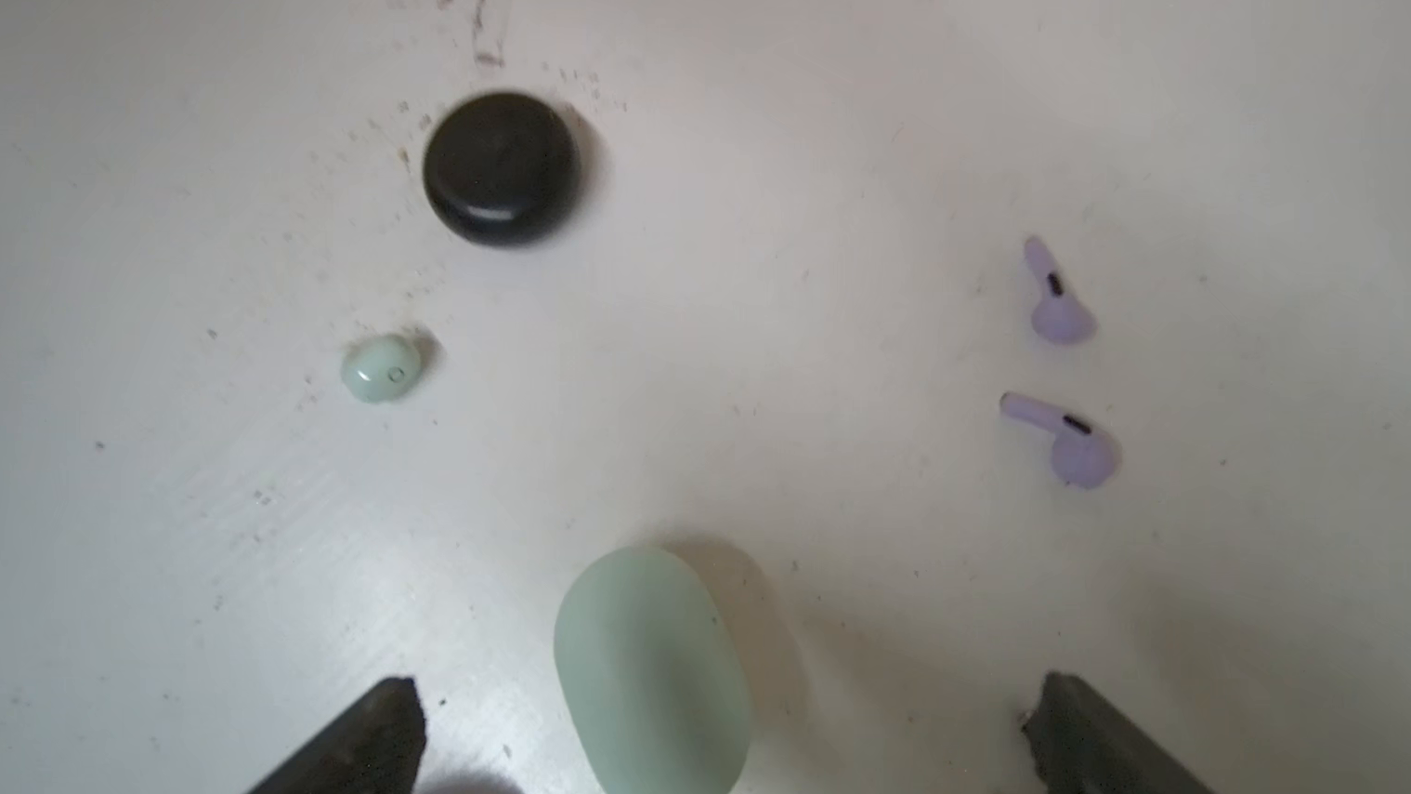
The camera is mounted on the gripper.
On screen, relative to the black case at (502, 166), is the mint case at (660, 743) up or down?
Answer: down
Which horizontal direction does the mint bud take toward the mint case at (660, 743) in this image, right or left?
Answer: right
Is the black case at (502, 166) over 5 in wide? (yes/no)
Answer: no
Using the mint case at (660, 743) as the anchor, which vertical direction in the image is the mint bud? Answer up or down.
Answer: up
